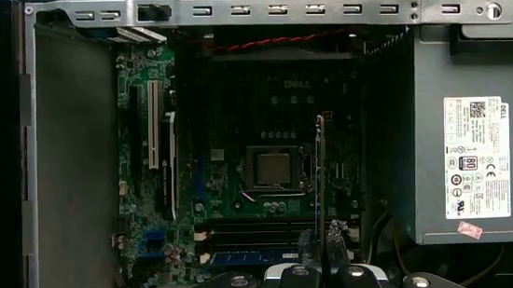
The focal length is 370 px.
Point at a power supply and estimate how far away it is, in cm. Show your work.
Position in the image: (476, 153)
Edges: (454, 56), (454, 241)
Apparent size = 241 - 56 = 185 px
Real size ≈ 11.8 cm
Distance from the camera = focal length · real size / apparent size = 370 · 11.8 / 185 = 23.6 cm
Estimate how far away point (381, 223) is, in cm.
37.0
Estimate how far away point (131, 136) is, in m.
0.36
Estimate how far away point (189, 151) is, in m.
0.33
